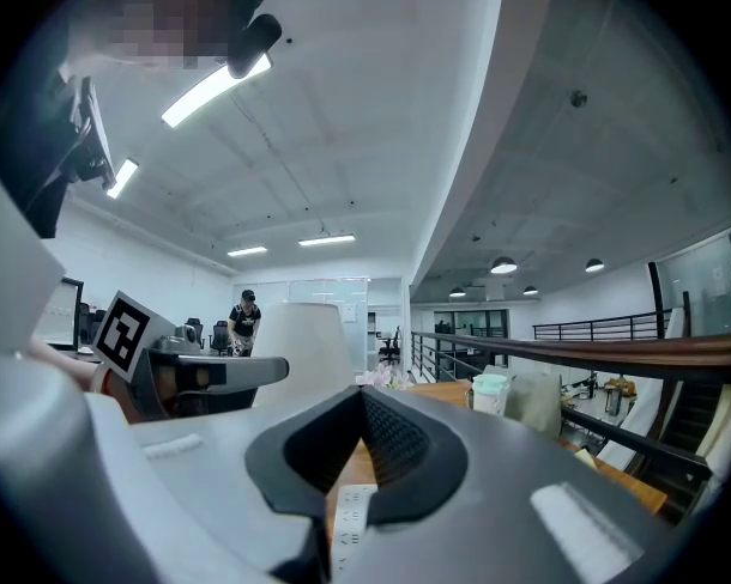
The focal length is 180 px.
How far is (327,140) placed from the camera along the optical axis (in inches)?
85.99

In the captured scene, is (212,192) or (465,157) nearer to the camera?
(465,157)

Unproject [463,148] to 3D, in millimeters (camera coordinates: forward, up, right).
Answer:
(906, 919, 626)

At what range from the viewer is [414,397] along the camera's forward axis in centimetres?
8.6

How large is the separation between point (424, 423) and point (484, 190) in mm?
3585

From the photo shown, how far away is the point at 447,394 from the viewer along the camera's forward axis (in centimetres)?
71.7

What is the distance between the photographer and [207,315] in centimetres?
413.4

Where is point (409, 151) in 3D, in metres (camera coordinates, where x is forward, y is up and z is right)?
(2.298, 2.118, 0.660)

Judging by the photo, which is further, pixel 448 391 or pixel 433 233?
pixel 433 233

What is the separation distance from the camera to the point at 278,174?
2.74 meters

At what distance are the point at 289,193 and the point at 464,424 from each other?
4.08m

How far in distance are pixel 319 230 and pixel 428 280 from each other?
358.8cm

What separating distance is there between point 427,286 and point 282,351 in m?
5.77

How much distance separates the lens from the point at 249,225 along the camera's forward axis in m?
4.19

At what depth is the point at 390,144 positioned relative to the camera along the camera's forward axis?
221.5 centimetres

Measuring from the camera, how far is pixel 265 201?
3.39 meters

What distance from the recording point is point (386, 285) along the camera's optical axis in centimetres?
454.2

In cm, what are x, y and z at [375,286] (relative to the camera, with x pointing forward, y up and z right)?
(458.9, 13.8, 26.0)

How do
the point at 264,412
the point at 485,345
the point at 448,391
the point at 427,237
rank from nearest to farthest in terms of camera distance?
1. the point at 264,412
2. the point at 448,391
3. the point at 485,345
4. the point at 427,237

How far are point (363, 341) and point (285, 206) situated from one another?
351.2 cm

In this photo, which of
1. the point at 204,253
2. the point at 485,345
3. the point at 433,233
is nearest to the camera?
the point at 485,345

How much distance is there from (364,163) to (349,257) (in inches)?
92.80

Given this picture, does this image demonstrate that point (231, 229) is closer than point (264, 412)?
No
